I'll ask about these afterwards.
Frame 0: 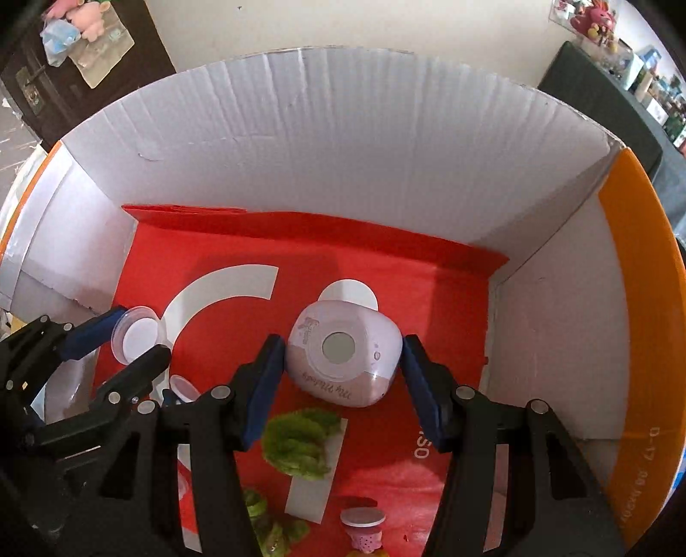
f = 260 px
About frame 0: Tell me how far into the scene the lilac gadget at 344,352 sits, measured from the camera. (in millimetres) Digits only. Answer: 102
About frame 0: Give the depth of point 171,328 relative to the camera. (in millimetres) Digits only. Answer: 137
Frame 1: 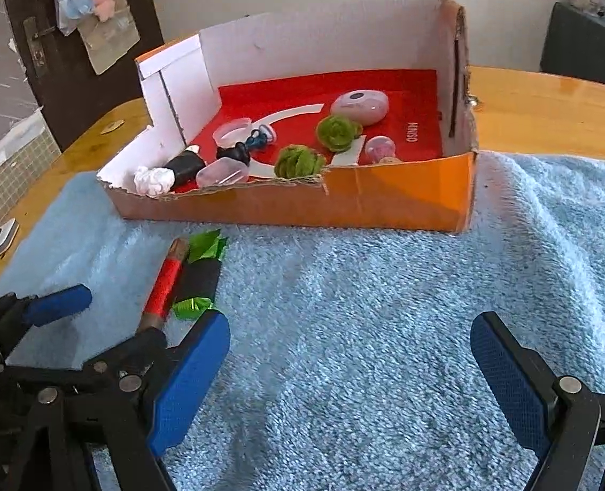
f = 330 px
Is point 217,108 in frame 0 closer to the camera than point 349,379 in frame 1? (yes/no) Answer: Yes
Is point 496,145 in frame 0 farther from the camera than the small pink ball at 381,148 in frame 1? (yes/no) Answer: No
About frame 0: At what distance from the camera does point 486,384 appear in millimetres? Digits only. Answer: 112
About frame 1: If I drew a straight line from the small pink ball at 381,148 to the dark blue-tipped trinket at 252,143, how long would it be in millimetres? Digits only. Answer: 113
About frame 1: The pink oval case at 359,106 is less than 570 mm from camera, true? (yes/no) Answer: Yes
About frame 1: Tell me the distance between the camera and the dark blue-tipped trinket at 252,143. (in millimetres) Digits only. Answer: 266
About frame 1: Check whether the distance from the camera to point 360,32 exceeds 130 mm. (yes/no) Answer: Yes
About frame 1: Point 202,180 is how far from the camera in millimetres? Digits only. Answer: 237
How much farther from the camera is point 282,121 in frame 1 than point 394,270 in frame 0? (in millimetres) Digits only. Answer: 178
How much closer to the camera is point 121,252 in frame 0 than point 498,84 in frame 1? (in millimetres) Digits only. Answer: 160
